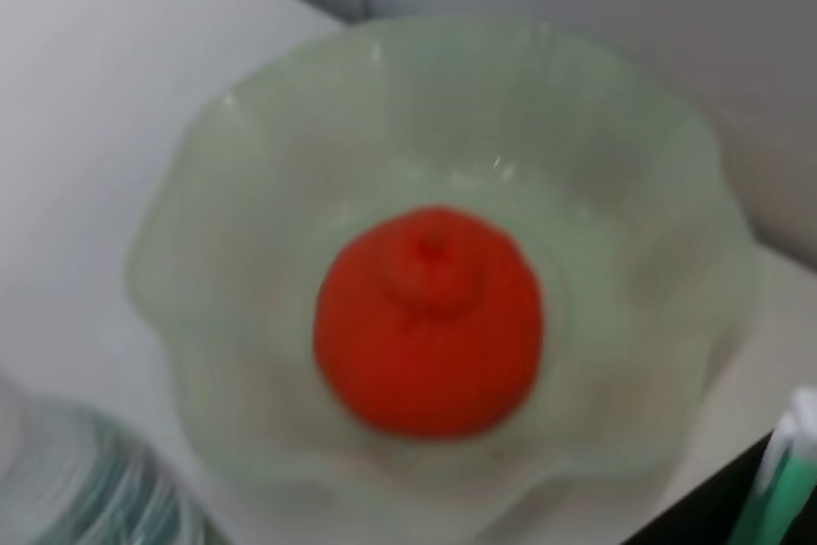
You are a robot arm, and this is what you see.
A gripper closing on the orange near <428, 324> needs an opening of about 79 mm.
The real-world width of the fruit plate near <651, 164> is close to 204 mm.
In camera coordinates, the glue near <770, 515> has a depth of 267 mm.
